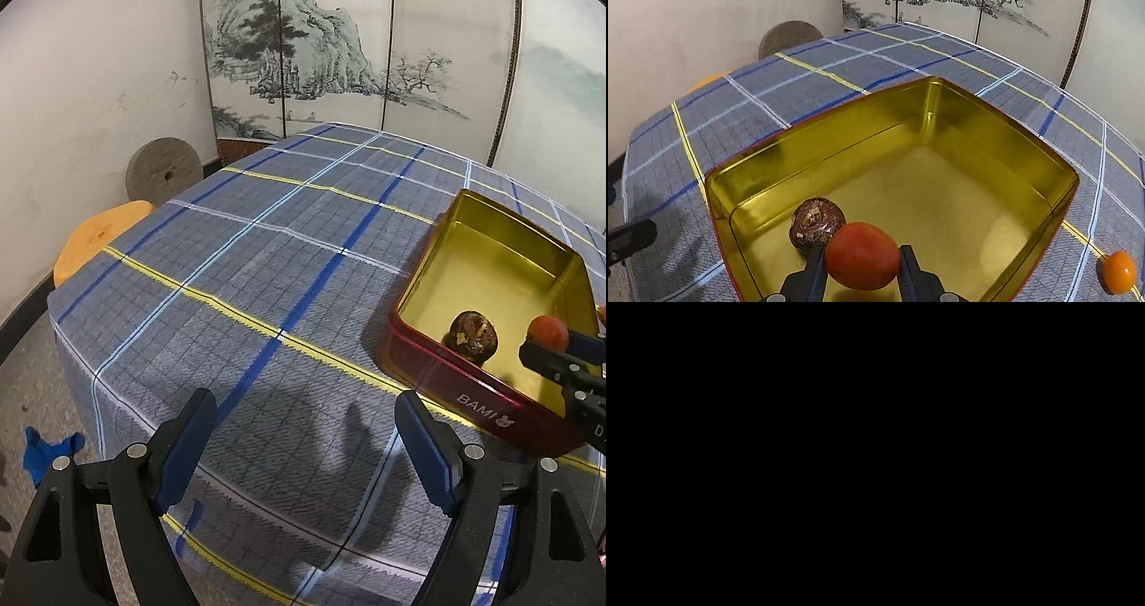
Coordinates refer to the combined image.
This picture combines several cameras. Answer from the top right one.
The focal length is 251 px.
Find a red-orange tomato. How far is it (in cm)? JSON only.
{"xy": [863, 256], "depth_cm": 10.0}
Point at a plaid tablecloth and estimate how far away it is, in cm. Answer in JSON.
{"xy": [782, 99], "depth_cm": 29.9}
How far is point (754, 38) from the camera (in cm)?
123.9
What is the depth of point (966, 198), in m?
0.19
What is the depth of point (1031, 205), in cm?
18.4
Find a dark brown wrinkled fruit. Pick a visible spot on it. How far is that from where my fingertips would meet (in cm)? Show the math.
Where the fingertips would meet: at (862, 257), depth ≈ 12.9 cm
Dark brown wrinkled fruit: at (816, 223), depth ≈ 15.2 cm
Forward = object depth - fingertip depth = 15.2 - 12.9 = 2.3 cm
Right of the fingertips ≈ -2.8 cm
Down from the fingertips ≈ -1.5 cm
Straight-line distance = √(forward² + right² + down²) = √(2.3² + (-2.8)² + (-1.5)²) = 3.9 cm
